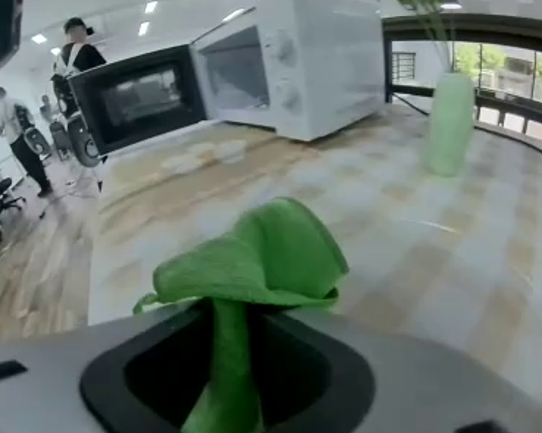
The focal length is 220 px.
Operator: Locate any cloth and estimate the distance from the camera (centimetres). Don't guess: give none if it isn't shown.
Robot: (263, 254), 11.6 cm
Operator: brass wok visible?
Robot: no
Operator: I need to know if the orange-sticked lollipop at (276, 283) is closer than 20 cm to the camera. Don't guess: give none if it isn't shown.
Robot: none
